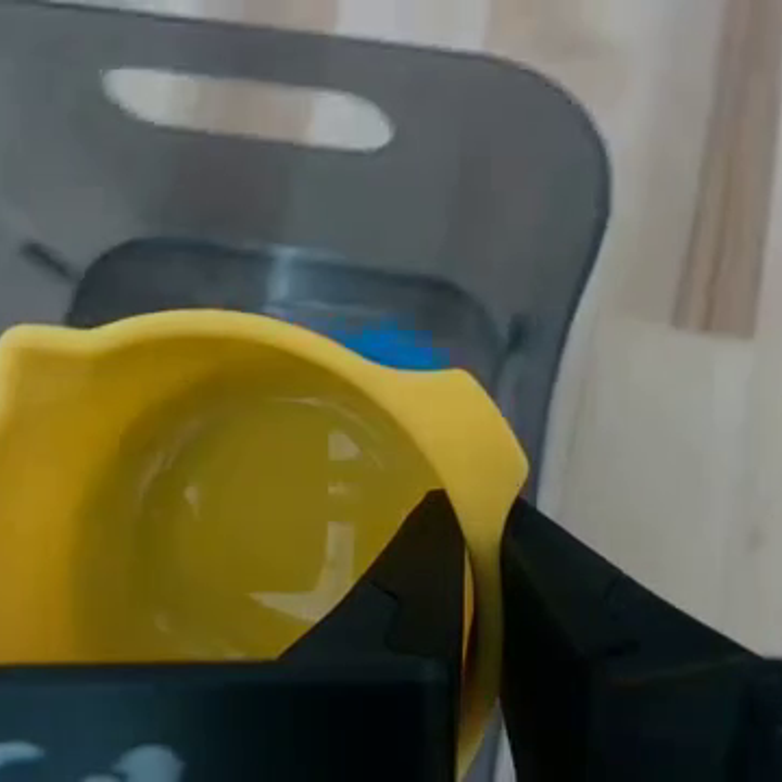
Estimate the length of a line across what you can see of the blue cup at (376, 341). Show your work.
Physical span: about 3.3 cm
Opposite edges: (327, 330), (448, 357)
Span in pixels = sqrt((448 - 327)^2 + (357 - 330)^2) = 124 px
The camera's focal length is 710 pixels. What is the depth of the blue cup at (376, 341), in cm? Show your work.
Distance from the camera = focal length * physical span / span in pixels = 710 * 3.3 / 124 = 18.9 cm
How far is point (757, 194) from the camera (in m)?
0.19
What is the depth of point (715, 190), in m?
0.19
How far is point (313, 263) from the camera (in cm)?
19.3
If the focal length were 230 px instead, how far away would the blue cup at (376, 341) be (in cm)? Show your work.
Distance from the camera = focal length * physical span / span in pixels = 230 * 3.3 / 124 = 6.1 cm
